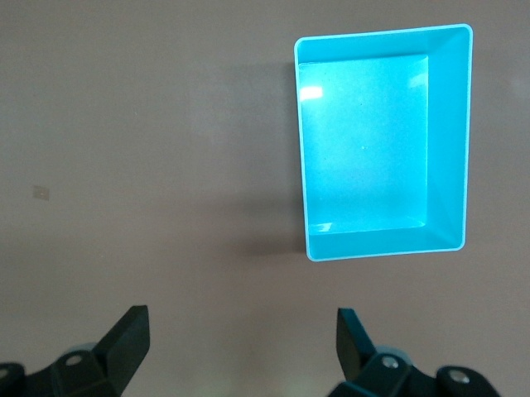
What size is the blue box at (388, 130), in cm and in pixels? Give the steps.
Actual size ≈ 31.8 cm
Edges: (382, 31), (396, 253)
Size in the image = √((396 − 382)² + (253 − 31)²) = 222 px
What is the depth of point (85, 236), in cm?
58.2
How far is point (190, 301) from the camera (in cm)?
60.3
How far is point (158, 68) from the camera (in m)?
0.53
